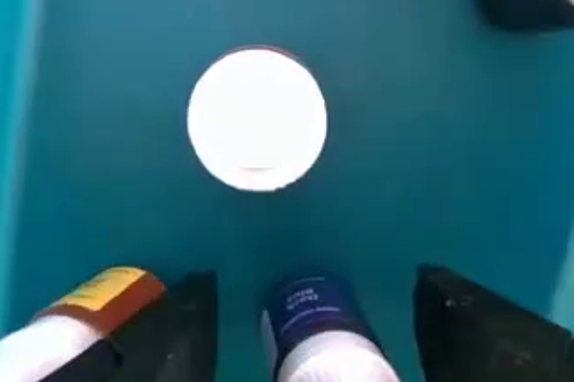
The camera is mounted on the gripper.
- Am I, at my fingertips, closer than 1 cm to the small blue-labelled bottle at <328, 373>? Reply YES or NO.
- NO
